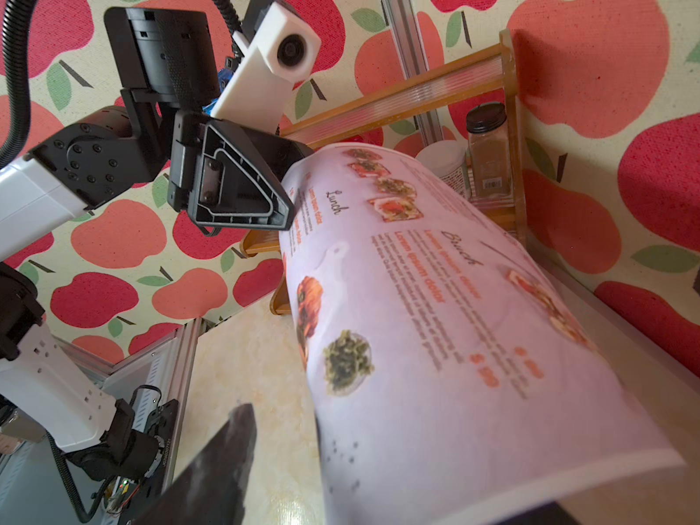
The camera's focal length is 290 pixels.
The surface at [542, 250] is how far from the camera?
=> 501 mm
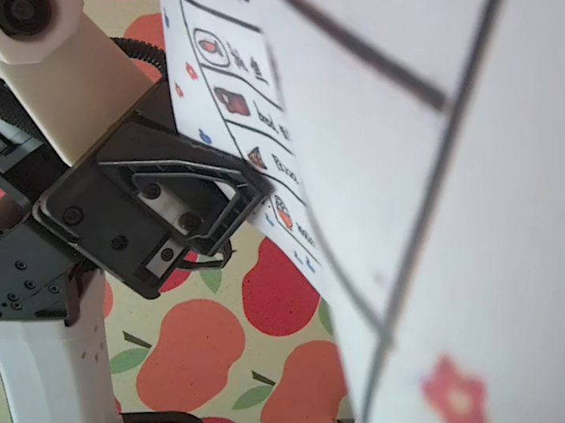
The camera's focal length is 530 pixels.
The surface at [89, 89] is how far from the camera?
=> 259 mm
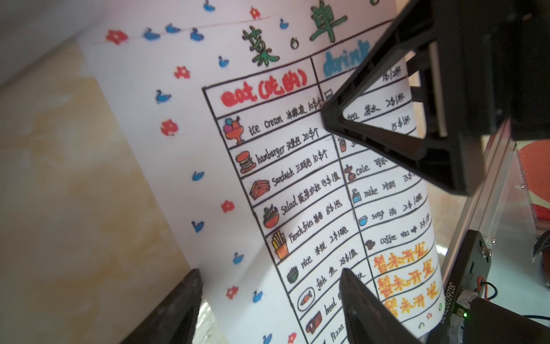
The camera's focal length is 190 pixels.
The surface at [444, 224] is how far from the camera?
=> 225 mm
